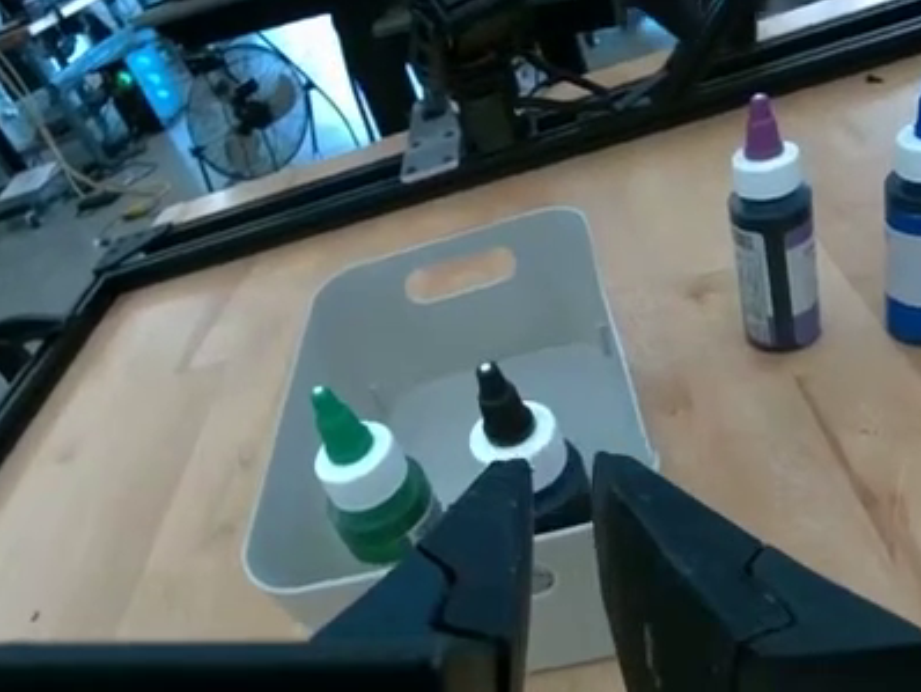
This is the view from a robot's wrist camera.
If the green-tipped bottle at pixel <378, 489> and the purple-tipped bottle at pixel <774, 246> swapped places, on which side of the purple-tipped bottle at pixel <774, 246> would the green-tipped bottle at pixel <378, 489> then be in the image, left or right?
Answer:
right
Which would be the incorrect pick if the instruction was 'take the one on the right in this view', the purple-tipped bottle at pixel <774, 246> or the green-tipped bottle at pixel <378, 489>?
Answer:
the green-tipped bottle
